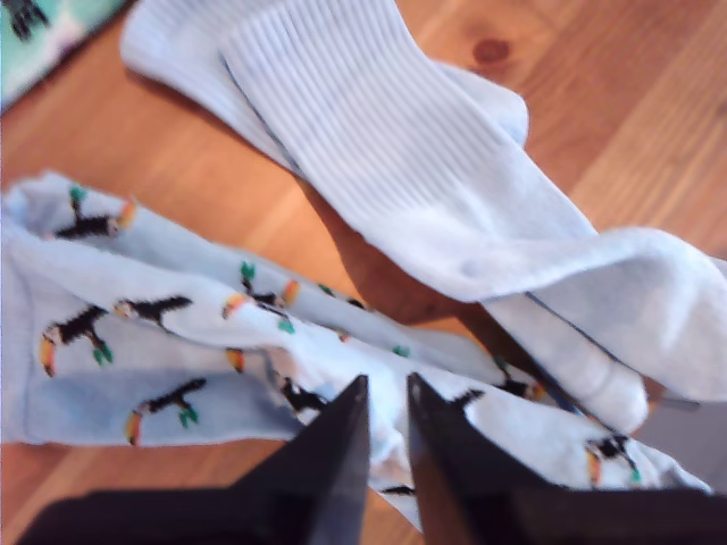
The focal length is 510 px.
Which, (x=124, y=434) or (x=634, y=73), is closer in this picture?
(x=124, y=434)

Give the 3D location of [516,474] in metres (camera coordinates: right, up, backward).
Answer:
(0.023, -0.031, -0.082)

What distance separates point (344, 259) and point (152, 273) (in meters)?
0.07

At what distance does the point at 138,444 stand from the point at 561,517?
0.529 feet

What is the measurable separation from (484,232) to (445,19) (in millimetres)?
97

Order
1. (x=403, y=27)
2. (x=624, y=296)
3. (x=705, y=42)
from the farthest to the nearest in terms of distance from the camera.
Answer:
(x=705, y=42) > (x=403, y=27) > (x=624, y=296)

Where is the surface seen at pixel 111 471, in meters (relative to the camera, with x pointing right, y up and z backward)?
(-0.097, -0.072, -0.192)

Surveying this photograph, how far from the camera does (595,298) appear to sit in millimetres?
178

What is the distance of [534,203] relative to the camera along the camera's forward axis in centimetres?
19.0

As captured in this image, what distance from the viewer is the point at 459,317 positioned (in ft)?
0.69

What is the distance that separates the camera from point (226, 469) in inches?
7.78

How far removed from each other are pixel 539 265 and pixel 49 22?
194 mm

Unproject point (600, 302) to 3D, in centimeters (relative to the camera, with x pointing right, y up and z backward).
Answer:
(7.9, -0.8, -17.8)

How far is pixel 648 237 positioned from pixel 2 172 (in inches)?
8.94

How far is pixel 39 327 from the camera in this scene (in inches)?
7.02

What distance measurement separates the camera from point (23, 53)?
186 millimetres

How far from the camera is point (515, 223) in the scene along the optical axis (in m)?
0.19

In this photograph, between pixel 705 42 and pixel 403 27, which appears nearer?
pixel 403 27

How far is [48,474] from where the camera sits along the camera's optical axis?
7.46 inches

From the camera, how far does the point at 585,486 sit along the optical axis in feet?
0.57

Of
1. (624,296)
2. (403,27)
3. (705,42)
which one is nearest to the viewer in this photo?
(624,296)

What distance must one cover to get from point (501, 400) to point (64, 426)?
0.15 metres
